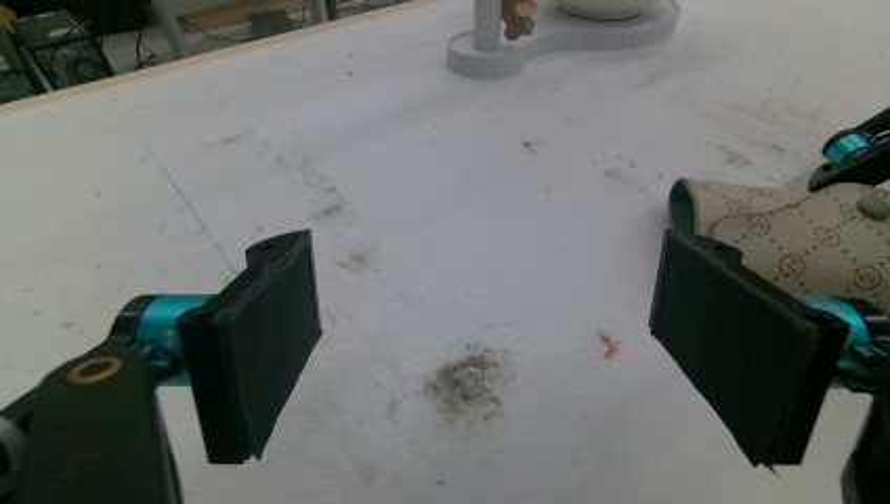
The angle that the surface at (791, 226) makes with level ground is 19°.
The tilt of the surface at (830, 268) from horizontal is 47°.
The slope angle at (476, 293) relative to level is 0°.
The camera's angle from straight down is 47°.
